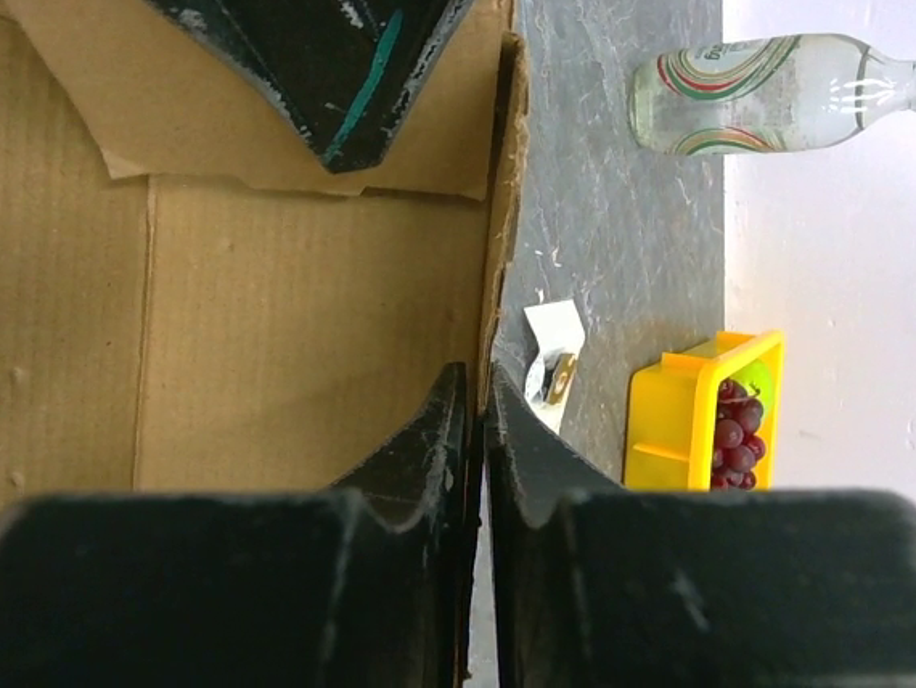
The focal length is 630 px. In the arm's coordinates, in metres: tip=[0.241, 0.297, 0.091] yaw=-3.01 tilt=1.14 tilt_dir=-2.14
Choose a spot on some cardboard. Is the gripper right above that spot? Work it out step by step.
Cardboard: at (184, 333)
Where the gripper would land: (340, 358)
Offset right in the picture ~ -0.028 m
Offset up in the picture ~ 0.008 m
Picture right, in the arm's axes = (cos(yaw), sin(yaw)) = (cos(-3.01), sin(-3.01)) = (-0.991, -0.131)
Picture up, in the arm's axes = (-sin(yaw), cos(yaw)) = (0.131, -0.991)
Move = offset right * picture right + offset up * picture up = -0.028 * (-0.991, -0.131) + 0.008 * (0.131, -0.991) = (0.029, -0.004) m
New position = tip + move = (0.241, 0.297) + (0.029, -0.004) = (0.270, 0.293) m
Length of the move = sqrt(0.029**2 + (-0.004)**2) = 0.029 m
Lined up (within 0.02 m)? 0.029 >= 0.02, so no
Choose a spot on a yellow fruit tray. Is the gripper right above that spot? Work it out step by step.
Yellow fruit tray: at (672, 397)
Where the gripper would land: (340, 358)
Offset right in the picture ~ 0.291 m
Offset up in the picture ~ -0.078 m
Picture right, in the arm's axes = (cos(yaw), sin(yaw)) = (cos(-3.01), sin(-3.01)) = (-0.991, -0.131)
Picture up, in the arm's axes = (-sin(yaw), cos(yaw)) = (0.131, -0.991)
Move = offset right * picture right + offset up * picture up = 0.291 * (-0.991, -0.131) + (-0.078) * (0.131, -0.991) = (-0.299, 0.039) m
New position = tip + move = (0.241, 0.297) + (-0.299, 0.039) = (-0.058, 0.336) m
Length of the move = sqrt((-0.299)**2 + 0.039**2) = 0.302 m
Lined up (within 0.02 m)? 0.302 >= 0.02, so no
